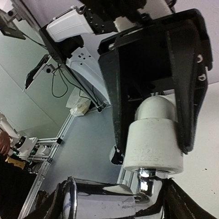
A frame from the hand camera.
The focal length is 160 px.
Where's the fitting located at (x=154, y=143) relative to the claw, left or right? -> right
